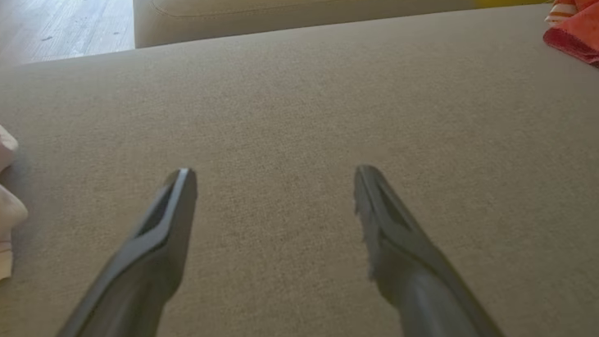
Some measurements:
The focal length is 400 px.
<question>Let me know the depth of the spot at (15, 273). Give it in cm.</question>
<answer>around 17.3cm</answer>
<question>camera to the spot at (416, 330) distance pls
Give it in cm.</question>
<answer>around 7.1cm</answer>
<question>What's the depth of the spot at (485, 139) in this frame, in cm?</question>
<answer>around 24.6cm</answer>
<question>depth from camera for the spot at (519, 149)
Give it in cm.</question>
<answer>around 24.1cm</answer>
<question>Checking: how far is the spot at (366, 111) from my camera right now, in cm?</question>
<answer>around 26.7cm</answer>
<question>How far is the spot at (180, 329) from where the picture was taken, in cm?</question>
<answer>around 15.9cm</answer>
<question>What's the range from the camera to the spot at (328, 105), in cm?</question>
<answer>around 27.4cm</answer>
<question>Measure the spot at (519, 149) to the spot at (180, 329), straight line. Give it in cm.</question>
<answer>around 20.8cm</answer>
